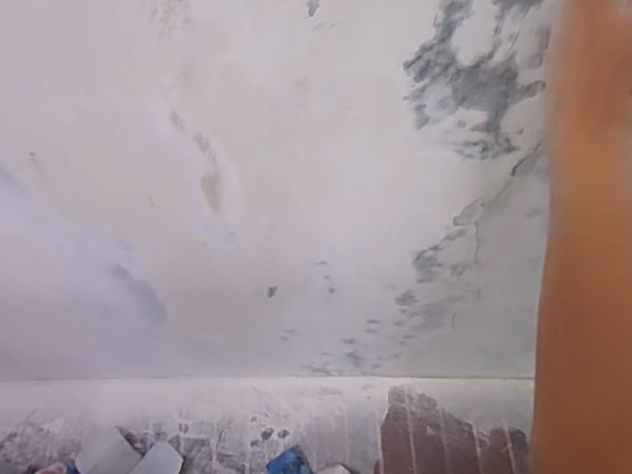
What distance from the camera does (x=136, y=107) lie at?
0.321 metres

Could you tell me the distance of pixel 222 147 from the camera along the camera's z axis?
0.354 meters

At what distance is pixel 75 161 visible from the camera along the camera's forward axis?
35.3cm

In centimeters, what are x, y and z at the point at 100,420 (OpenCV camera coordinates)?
(-26.7, 22.6, 67.7)

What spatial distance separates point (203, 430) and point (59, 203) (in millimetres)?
399

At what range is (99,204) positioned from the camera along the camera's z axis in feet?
1.291

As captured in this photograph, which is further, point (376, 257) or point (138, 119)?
point (376, 257)

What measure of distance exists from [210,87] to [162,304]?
0.281 m

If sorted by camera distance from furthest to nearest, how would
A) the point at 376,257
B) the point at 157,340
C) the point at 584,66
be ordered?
the point at 157,340 > the point at 376,257 > the point at 584,66

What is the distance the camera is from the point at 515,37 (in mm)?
294

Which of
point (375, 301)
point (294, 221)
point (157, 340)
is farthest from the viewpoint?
point (157, 340)

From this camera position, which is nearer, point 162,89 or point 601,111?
point 601,111

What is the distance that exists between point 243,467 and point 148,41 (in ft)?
1.765

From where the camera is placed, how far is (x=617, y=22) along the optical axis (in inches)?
9.14

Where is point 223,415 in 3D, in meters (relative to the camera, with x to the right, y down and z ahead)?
(-0.117, 0.221, 0.698)

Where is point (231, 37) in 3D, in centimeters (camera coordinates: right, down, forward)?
(-4.4, -10.2, 28.3)

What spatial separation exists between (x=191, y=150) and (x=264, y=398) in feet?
1.449

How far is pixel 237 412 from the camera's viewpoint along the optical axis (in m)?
0.700

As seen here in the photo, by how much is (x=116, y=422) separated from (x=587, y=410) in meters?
0.561

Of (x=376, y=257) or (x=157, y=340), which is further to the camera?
(x=157, y=340)

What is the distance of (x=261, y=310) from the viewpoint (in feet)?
1.835

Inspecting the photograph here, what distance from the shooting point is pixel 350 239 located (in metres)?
0.451

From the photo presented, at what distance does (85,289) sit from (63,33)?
0.288 metres
